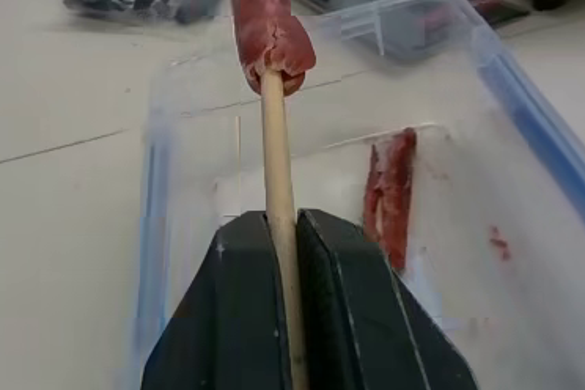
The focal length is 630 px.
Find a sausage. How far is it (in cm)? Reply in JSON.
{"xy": [269, 35], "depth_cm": 14.0}
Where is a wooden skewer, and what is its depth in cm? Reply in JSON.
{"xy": [280, 211], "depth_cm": 9.8}
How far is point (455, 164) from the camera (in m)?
0.270
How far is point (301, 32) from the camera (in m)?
0.144
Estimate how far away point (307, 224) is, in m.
0.089
